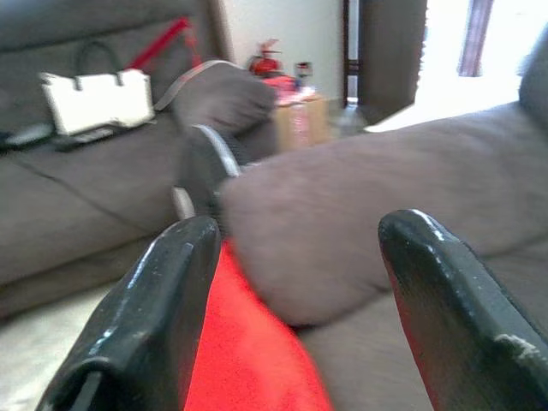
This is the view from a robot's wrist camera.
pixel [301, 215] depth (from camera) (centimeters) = 45.8
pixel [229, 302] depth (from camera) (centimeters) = 47.1
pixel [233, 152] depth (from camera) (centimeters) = 72.0
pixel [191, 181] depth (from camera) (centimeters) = 78.6
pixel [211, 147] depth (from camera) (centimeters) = 72.8
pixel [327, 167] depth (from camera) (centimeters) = 51.2
